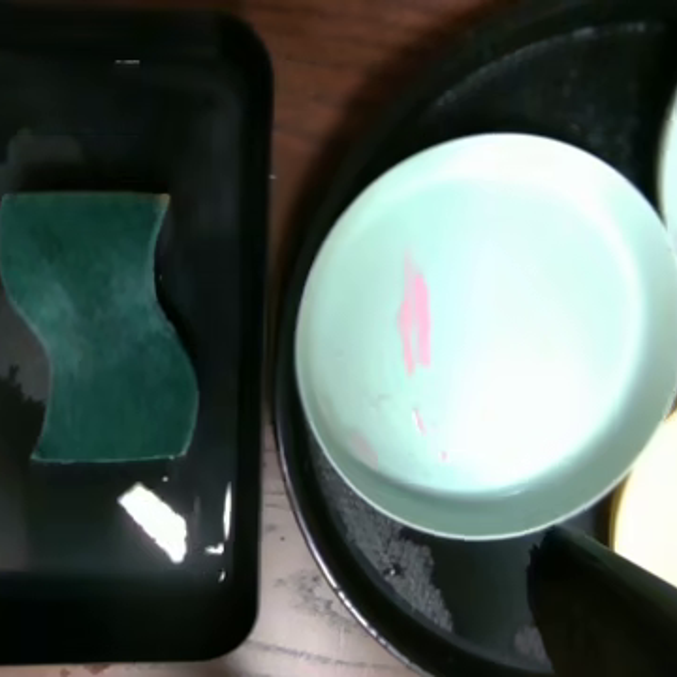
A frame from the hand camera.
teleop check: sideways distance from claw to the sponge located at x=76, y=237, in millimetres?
Left: 72 millimetres

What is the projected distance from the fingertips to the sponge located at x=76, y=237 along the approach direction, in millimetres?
168 millimetres

